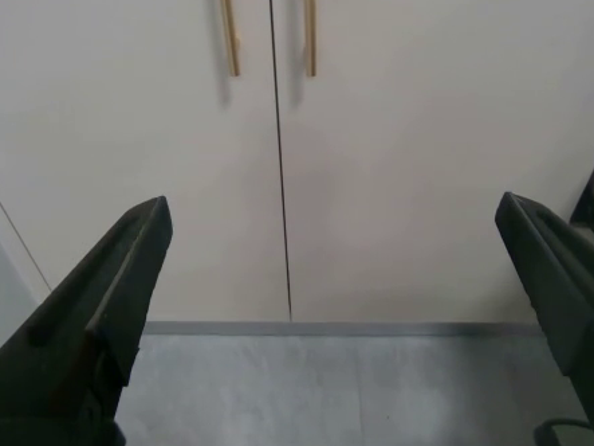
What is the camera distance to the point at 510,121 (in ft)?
1.778

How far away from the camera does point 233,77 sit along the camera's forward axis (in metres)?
0.484

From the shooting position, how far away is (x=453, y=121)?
1.784 ft

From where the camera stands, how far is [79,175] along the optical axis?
60.0cm

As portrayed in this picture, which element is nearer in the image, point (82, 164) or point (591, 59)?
point (591, 59)

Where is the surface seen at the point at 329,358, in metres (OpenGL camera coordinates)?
(0.066, -0.272, -0.887)

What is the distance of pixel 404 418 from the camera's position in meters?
0.801

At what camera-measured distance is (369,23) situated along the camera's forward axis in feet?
1.544

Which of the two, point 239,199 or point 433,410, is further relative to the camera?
point 433,410

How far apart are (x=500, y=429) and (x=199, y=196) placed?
0.669 meters

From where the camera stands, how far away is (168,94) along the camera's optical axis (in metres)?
0.525

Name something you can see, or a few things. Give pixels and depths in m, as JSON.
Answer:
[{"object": "cabinet doors", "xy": [414, 143], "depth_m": 0.565}]

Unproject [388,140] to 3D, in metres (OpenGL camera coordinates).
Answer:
(0.117, 0.105, -0.563)

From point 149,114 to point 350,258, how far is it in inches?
14.34

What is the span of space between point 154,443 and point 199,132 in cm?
56.6

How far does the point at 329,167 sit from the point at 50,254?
0.461 m

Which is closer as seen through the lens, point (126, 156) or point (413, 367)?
point (126, 156)

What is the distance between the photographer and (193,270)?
722 millimetres
